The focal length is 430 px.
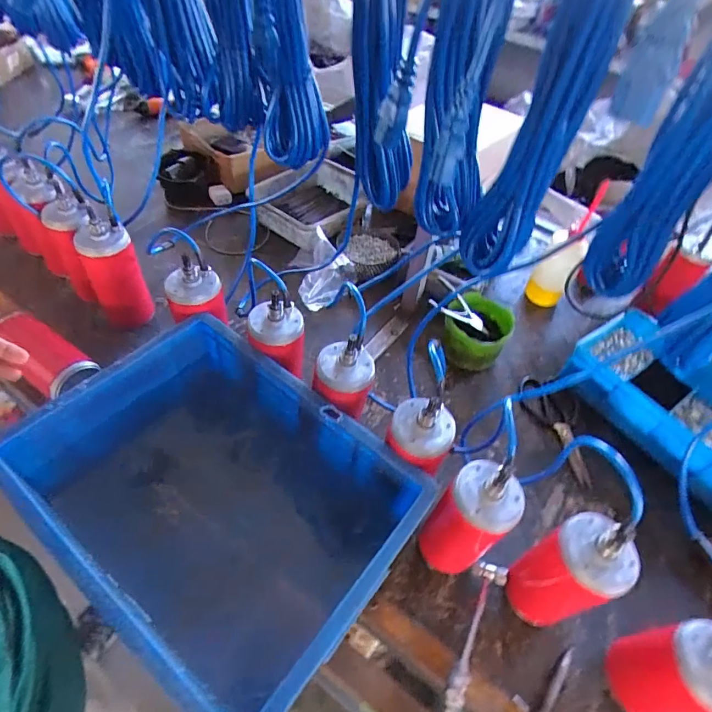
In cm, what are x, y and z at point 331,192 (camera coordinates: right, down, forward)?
(-5.8, -38.2, 101.3)

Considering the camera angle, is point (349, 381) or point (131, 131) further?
point (131, 131)

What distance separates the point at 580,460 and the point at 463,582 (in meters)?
0.27

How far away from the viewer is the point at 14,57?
1192 millimetres

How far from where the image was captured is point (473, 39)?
0.37 m

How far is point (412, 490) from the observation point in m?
0.48

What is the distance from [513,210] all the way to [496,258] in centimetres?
5.0

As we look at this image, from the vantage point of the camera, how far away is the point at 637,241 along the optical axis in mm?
386

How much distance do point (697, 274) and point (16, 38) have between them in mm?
1698

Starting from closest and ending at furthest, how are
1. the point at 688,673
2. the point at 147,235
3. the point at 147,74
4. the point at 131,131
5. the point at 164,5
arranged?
1. the point at 688,673
2. the point at 164,5
3. the point at 147,74
4. the point at 147,235
5. the point at 131,131

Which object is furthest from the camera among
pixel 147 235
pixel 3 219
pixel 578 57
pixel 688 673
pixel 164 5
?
pixel 147 235

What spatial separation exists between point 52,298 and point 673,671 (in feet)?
3.41

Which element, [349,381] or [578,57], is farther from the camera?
[349,381]

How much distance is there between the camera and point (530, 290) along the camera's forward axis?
0.92m

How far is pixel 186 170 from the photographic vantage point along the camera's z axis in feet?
3.12

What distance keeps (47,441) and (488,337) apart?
646mm

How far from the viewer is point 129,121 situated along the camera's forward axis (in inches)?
48.02

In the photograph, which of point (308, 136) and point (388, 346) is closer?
point (308, 136)

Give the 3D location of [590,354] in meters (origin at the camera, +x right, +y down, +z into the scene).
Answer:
(0.417, -0.003, 0.772)

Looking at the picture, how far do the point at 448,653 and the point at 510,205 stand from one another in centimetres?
49.9

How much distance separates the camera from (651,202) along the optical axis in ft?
1.17

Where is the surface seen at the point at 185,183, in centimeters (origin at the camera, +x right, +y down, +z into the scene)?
(-37.7, -38.2, 96.1)

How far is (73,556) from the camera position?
39.5 cm
